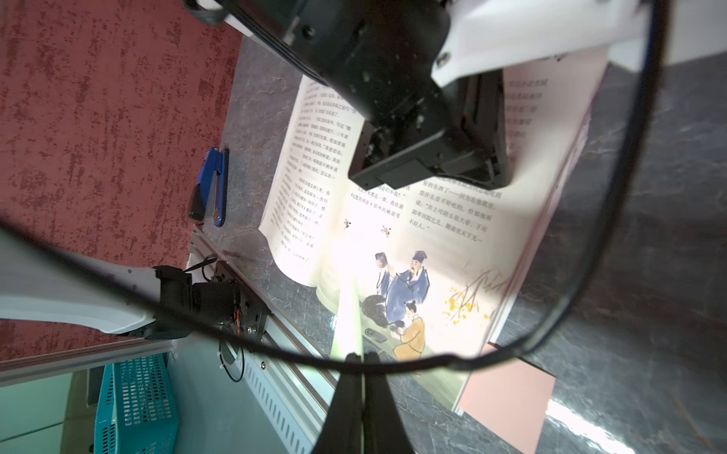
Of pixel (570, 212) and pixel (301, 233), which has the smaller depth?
pixel (570, 212)
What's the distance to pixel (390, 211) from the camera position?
Somewhere near 24 cm.
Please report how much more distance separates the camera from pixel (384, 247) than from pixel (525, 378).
8 cm.
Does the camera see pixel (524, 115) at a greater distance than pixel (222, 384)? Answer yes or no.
no
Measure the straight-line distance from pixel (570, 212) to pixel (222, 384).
They're about 55 cm apart.
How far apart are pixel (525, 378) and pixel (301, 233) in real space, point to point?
Straight line: 24 cm.
